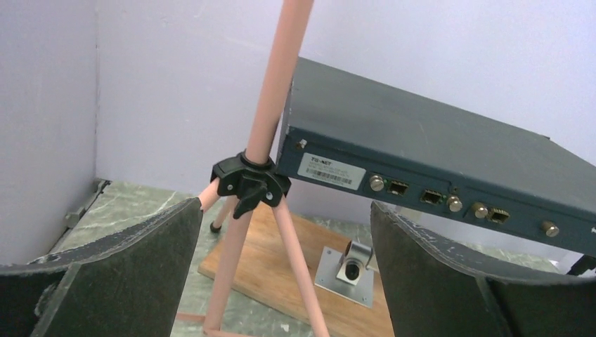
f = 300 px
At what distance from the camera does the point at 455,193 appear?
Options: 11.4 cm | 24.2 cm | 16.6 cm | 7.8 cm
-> 24.2 cm
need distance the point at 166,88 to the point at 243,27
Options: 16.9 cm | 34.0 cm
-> 16.9 cm
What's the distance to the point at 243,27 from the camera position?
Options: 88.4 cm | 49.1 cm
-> 49.1 cm
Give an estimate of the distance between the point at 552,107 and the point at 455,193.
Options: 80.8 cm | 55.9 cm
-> 55.9 cm
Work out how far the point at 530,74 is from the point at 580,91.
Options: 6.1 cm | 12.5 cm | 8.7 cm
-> 12.5 cm
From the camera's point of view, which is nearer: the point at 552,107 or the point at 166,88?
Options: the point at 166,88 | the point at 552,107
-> the point at 166,88
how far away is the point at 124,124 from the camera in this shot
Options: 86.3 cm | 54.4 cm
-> 54.4 cm
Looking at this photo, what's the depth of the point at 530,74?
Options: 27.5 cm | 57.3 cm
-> 57.3 cm
